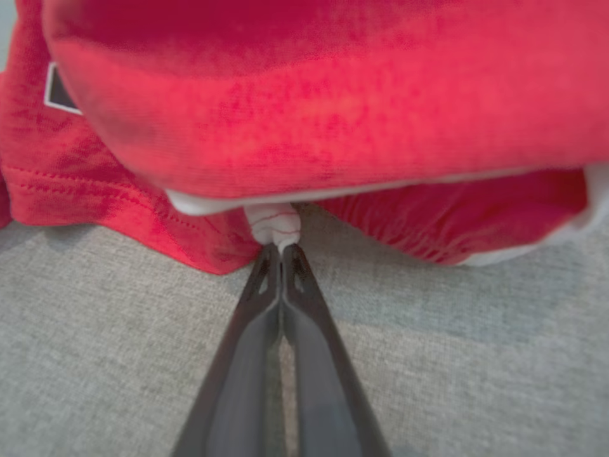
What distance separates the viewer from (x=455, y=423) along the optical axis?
74mm

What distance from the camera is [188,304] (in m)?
0.092

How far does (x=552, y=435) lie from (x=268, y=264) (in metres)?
0.076

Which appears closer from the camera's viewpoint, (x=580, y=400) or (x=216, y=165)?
(x=216, y=165)

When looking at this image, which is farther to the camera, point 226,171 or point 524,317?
point 524,317

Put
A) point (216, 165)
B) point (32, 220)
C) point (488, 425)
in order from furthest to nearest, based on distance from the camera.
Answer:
point (32, 220)
point (488, 425)
point (216, 165)

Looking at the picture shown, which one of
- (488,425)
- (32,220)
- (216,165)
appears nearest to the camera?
(216,165)

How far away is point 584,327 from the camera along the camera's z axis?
0.275ft

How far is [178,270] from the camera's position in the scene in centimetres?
9.9

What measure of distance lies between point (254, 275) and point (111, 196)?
62mm

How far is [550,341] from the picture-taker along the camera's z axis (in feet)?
0.270

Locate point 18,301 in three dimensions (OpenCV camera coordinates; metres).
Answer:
(-0.099, 0.025, 0.095)

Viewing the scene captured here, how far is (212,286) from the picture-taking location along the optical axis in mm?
95

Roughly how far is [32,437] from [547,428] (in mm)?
128

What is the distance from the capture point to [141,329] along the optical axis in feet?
0.290

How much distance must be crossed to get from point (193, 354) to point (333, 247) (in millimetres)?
52

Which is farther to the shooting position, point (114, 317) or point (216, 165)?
point (114, 317)

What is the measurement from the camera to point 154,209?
0.101 metres

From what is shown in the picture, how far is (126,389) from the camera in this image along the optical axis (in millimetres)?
80

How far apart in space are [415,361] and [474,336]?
0.017 metres

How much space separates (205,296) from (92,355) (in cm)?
3.7

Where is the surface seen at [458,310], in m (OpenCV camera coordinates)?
(0.041, 0.022, 0.088)

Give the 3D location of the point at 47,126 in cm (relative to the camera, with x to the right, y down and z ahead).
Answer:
(-7.9, -3.1, 8.6)
